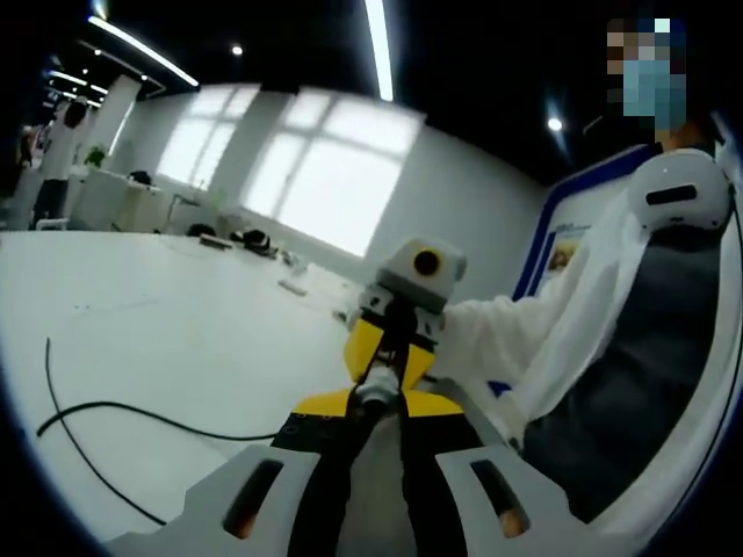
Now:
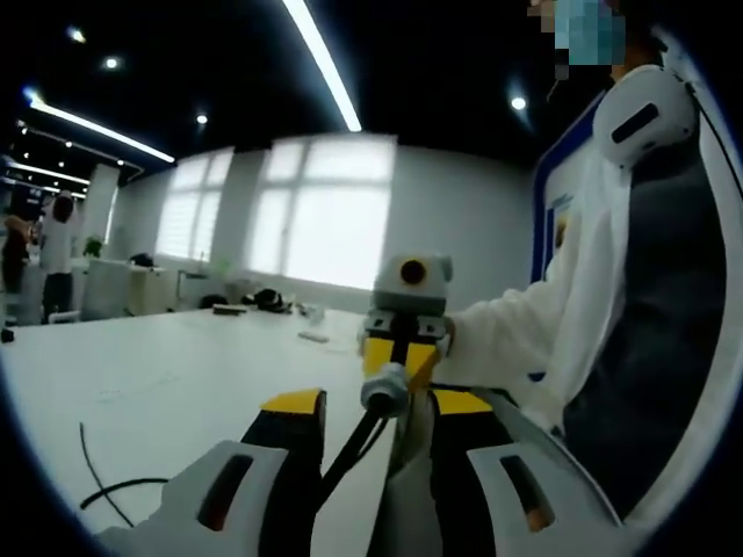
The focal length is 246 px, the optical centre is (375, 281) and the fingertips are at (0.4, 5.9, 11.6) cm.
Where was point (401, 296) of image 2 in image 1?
[407, 282]
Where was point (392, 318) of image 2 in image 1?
[390, 301]
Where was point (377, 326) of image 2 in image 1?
[373, 306]
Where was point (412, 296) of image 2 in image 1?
[418, 286]
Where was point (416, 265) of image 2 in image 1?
[431, 257]
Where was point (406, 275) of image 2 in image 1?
[419, 264]
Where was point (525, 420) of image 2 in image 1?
[491, 427]
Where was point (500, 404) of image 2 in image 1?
[469, 406]
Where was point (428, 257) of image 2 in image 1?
[446, 252]
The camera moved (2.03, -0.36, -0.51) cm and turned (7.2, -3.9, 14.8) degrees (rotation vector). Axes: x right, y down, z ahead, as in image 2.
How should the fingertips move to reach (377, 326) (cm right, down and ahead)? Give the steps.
Same point in image 1: (373, 306)
Lens distortion: small
Without the rotation = (373, 306) rotated by (-7.2, 3.9, -14.8) degrees = (400, 335)
Disparity in x = 400 - 377 = 23 px
Pixels from centre = 400 - 375 = 25 px
Depth = (focal length * move right - pixels from centre * move ahead) / disparity = (246 * 2.03 - 25 * (-0.51)) / 23 = (499.38 - (-12.75)) / 23 = 512.13 / 23 = 22.3 cm
Right of the camera = (x - centre x) * depth / focal length = (377 - 375) * 22.3 / 246 = 0.2 cm
Down from the camera = (y - centre y) * depth / focal length = (326 - 281) * 22.3 / 246 = 4.1 cm
From the fingertips = (right, down, depth) - fingertips = (0.2, 4.1, 22.3) - (0.4, 5.9, 11.6) = (-0.2, -1.8, 10.7) cm
Between the fingers? no
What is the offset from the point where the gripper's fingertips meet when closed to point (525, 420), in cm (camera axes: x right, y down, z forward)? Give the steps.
Same point in image 1: (491, 427)
Lens distortion: too large to triangulate
Depth by eye: about 19.3 cm
Right of the camera: about 15.8 cm
Down from the camera: about 14.7 cm
From the fingertips = (right, down, depth) - fingertips = (15.8, 14.7, 19.3) - (0.4, 5.9, 11.6) = (15.4, 8.8, 7.7) cm
Between the fingers? no
